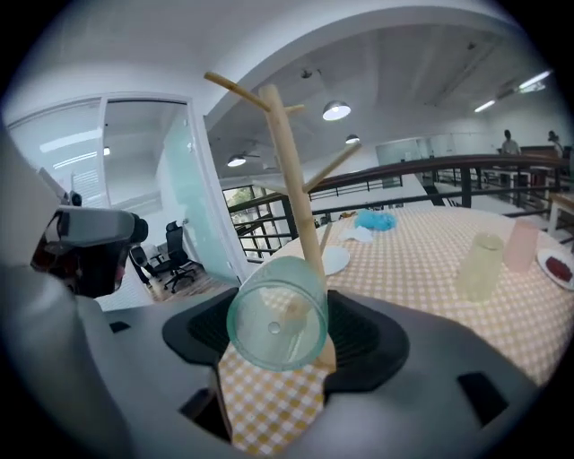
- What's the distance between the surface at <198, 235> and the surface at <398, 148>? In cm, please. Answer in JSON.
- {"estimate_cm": 771.8}
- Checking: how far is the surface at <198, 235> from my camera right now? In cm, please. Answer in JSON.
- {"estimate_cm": 171.5}
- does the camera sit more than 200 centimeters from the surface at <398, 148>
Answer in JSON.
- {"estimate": true}
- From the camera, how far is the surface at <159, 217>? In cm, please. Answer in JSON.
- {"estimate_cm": 282.9}
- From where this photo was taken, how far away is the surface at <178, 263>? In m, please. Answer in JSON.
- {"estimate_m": 2.107}
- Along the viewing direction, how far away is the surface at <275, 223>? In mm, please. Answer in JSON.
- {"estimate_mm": 7442}
